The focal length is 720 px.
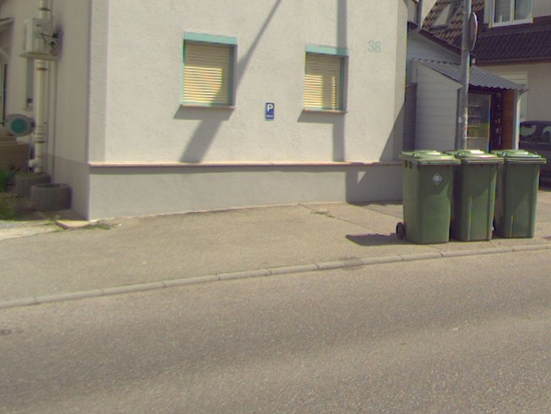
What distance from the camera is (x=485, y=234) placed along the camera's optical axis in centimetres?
872

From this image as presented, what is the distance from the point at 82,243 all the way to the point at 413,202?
3541mm

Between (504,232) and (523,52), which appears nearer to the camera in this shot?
(504,232)

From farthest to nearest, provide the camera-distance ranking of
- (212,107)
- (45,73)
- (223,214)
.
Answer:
(45,73) > (212,107) > (223,214)

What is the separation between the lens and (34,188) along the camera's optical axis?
10828mm

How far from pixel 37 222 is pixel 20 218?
16.3 inches

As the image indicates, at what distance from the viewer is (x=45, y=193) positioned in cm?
1087

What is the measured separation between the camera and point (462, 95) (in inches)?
446

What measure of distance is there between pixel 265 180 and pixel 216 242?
2.89m

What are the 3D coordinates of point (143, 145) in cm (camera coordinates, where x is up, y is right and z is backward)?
(81, -171, -1037)

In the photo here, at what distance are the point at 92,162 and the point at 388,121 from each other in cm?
468

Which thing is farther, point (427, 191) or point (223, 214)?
point (223, 214)

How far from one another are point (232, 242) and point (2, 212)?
3451 mm

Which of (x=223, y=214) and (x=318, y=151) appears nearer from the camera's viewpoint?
(x=223, y=214)

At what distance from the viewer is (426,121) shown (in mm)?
12046

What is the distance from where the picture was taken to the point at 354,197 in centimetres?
1146

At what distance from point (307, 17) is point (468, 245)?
4.76 m

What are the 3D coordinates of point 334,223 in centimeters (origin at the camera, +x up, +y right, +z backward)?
(-21, 74, -925)

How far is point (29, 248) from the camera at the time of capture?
26.5 ft

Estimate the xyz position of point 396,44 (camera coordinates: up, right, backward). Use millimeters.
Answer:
(2596, 1984, -11926)

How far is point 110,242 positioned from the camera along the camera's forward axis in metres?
8.26

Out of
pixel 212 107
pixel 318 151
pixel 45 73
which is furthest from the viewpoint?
pixel 45 73

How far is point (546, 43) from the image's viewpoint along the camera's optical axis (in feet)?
55.0
